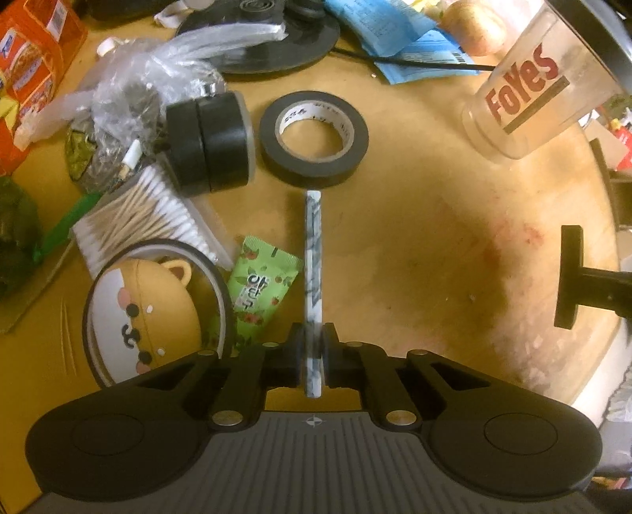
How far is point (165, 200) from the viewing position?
149 mm

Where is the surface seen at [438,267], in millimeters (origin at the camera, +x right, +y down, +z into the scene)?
(86, 2, 190)

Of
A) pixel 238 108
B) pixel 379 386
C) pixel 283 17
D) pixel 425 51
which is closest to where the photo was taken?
pixel 379 386

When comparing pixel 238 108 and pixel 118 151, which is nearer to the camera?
pixel 238 108

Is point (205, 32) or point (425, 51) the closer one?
point (205, 32)

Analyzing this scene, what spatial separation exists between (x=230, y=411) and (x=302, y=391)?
4.35 inches

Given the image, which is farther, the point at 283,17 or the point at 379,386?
the point at 283,17

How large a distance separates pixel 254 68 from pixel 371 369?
213 millimetres

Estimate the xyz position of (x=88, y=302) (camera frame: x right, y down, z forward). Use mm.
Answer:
(-115, 19, 117)

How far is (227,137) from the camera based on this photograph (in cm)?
12.9

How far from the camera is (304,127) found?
19.5 cm

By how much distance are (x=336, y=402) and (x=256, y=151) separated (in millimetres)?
170

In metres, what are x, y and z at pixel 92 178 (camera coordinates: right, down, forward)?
(-0.151, -0.058, 0.152)

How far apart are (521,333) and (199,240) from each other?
0.25 m

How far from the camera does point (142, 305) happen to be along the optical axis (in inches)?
4.35

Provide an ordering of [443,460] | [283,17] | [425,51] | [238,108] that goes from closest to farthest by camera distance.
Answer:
[443,460]
[238,108]
[283,17]
[425,51]

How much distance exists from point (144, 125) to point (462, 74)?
292 mm

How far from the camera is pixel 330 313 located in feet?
0.57

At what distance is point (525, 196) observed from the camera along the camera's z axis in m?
0.22

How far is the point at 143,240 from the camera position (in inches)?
5.34

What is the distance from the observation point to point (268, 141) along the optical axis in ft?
0.56

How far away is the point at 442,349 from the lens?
18.0 centimetres

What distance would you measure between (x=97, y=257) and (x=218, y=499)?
0.508 ft
